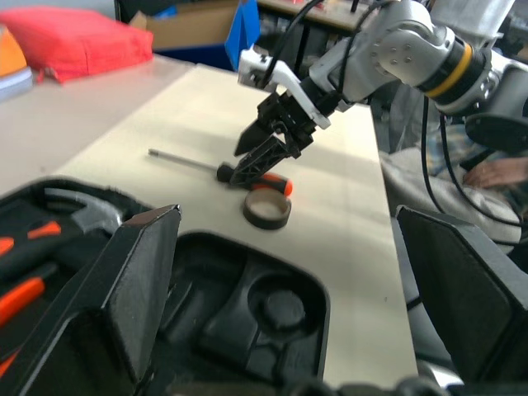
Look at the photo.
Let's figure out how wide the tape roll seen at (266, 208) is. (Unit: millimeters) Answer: About 51 millimeters
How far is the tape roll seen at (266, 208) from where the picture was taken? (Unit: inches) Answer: About 14 inches
